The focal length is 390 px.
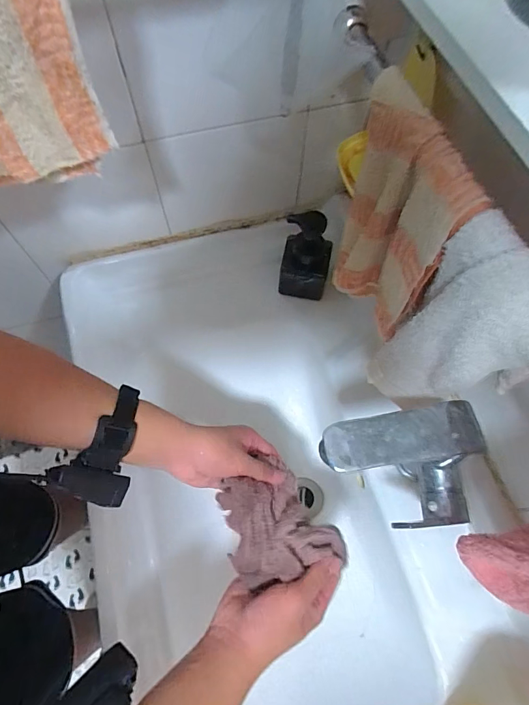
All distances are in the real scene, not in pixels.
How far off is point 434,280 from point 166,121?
344 millimetres

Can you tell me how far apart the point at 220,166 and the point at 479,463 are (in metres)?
0.482

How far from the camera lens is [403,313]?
1.178 ft

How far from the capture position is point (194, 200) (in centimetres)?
55.8

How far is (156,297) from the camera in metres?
0.603

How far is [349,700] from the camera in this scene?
45.3 cm

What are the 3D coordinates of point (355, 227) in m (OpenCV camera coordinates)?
(0.092, -0.126, 0.399)

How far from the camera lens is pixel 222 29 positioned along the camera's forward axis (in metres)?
0.356

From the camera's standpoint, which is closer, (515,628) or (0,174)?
(0,174)

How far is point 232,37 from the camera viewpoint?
1.199 feet

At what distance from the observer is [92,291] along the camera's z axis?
0.581 metres

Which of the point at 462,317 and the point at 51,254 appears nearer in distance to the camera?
the point at 462,317

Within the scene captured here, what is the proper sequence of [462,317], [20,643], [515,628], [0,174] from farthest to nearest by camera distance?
[20,643] → [515,628] → [0,174] → [462,317]

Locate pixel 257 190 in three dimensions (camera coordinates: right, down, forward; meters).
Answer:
(-0.011, -0.233, 0.568)

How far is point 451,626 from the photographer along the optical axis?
433 millimetres

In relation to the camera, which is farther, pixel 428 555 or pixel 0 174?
pixel 428 555

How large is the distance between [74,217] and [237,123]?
9.75 inches

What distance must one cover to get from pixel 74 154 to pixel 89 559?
42.29 inches

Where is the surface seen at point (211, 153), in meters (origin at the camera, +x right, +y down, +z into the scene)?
(-0.067, -0.251, 0.498)

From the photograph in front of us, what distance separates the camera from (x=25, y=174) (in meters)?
0.353

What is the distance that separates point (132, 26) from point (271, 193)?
0.871 feet

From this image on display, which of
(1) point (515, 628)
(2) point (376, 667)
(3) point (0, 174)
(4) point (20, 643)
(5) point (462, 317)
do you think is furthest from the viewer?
(4) point (20, 643)

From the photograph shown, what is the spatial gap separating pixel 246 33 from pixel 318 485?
56.6 centimetres
